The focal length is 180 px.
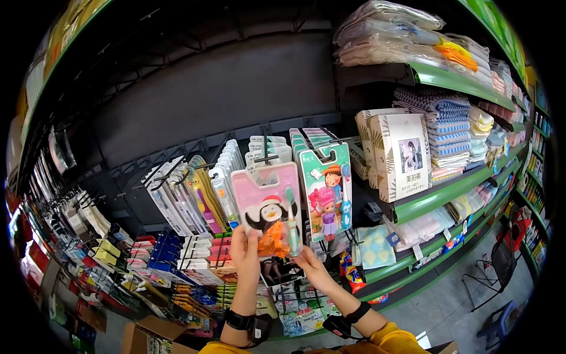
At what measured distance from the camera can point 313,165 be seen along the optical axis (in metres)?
0.318

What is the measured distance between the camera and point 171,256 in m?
0.543

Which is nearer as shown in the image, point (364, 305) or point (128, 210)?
point (364, 305)

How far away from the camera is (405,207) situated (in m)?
0.318

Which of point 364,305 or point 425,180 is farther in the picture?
point 425,180

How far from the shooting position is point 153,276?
0.520 meters

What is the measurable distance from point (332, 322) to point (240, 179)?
0.347 m

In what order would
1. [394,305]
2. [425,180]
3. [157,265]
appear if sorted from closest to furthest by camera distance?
[425,180] → [157,265] → [394,305]

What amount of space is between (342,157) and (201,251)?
540 millimetres

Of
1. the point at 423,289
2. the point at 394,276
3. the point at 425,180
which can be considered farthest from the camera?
the point at 423,289

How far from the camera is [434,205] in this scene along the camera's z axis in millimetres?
319

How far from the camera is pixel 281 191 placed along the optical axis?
286 mm

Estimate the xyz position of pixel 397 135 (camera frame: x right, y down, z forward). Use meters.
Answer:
(0.231, -0.085, 0.301)

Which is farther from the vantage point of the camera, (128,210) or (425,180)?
(128,210)

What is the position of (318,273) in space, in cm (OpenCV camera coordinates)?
(7.6, 19.2, 32.6)

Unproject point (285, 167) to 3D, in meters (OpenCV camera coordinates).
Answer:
(0.007, -0.016, 0.276)

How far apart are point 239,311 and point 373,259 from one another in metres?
0.462

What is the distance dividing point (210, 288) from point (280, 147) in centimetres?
76.3

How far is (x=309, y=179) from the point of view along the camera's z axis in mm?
324

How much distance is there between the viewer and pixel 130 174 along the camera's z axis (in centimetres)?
47.1

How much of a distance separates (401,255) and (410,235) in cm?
9.5

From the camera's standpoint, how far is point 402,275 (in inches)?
27.71

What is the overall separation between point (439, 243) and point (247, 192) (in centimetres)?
79.8
